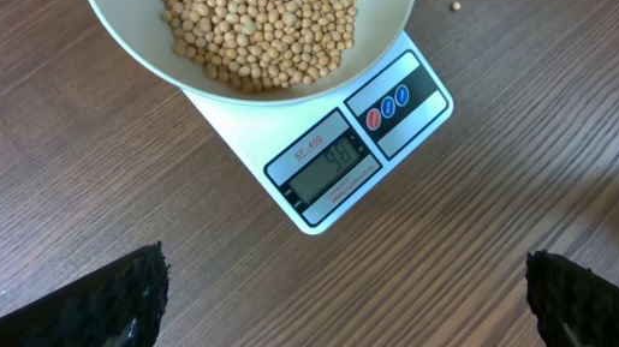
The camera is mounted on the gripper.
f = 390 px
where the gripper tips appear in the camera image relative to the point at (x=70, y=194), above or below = Below
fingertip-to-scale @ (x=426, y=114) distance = 21.3 centimeters
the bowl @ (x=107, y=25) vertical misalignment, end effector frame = Up by 4.0 centimeters
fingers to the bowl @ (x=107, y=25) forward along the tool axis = 10.0 centimeters
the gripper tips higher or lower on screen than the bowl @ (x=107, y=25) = Lower
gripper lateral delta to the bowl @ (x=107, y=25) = Left by 10.8 centimeters
